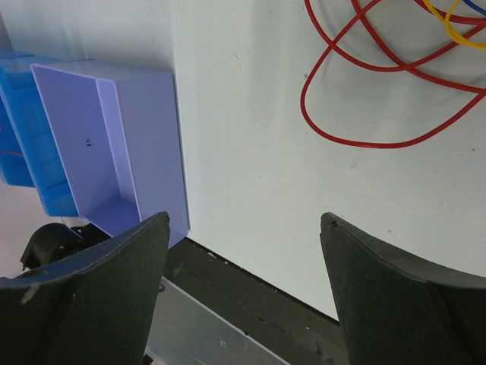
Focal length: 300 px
If the image were rotated by two quarter turns, would the purple bin at (112, 113) sit on the left or right? Answer: Right
To tow the purple bin at (112, 113) toward the nearer side edge of the picture, do you pull it right? Answer: No
To blur out the part of the blue bin at (20, 98) for privacy, which half of the image should I blur, right or left? Answer: Left
